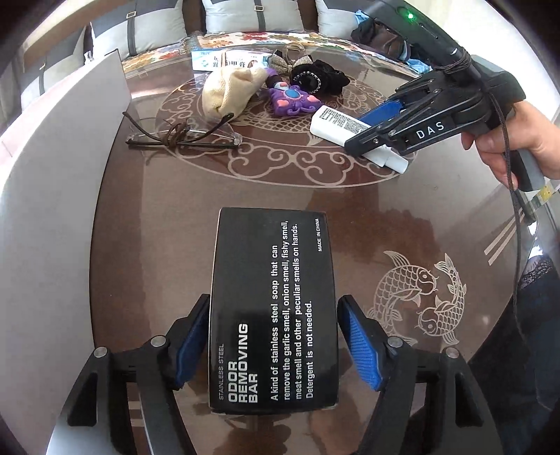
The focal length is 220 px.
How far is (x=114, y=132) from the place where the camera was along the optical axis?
182 mm

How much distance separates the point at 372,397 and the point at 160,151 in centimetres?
27.0

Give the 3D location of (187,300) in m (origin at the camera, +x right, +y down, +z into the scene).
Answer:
(-0.054, 0.036, 0.123)

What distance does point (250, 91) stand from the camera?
0.186m

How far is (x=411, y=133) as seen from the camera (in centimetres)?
11.0

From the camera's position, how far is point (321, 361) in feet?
0.272

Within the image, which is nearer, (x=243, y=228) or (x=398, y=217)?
(x=243, y=228)

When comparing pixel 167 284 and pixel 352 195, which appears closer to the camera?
pixel 167 284

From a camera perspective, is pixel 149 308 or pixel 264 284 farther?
pixel 149 308

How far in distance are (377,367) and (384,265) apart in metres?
0.095

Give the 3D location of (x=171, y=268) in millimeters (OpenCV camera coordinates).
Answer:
(-68, 17, 131)

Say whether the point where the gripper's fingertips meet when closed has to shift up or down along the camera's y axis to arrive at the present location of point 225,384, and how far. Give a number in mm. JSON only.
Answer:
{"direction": "down", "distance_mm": 25}

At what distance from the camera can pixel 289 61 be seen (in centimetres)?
25.2

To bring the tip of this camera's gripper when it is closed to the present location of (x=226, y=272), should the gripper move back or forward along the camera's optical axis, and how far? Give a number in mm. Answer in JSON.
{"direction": "back", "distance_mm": 34}

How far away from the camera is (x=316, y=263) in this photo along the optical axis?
102mm

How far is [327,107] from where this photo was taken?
0.645 feet

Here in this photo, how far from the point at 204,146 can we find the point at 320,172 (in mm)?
108

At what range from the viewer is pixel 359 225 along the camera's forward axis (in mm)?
155

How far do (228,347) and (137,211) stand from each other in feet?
0.429

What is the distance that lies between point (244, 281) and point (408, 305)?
4.77 inches

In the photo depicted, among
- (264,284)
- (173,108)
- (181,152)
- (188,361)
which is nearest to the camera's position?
(188,361)

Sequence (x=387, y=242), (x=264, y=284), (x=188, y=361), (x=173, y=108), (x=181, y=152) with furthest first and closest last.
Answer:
(x=173, y=108), (x=181, y=152), (x=387, y=242), (x=264, y=284), (x=188, y=361)

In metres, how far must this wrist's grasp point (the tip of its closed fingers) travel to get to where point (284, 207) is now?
0.067

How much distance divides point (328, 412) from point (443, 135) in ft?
0.631

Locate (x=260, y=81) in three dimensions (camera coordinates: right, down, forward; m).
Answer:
(-0.016, -0.184, 0.195)

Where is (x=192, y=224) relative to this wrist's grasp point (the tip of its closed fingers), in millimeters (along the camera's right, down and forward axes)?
(-58, -48, 15)

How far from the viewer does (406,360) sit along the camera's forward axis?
0.060m
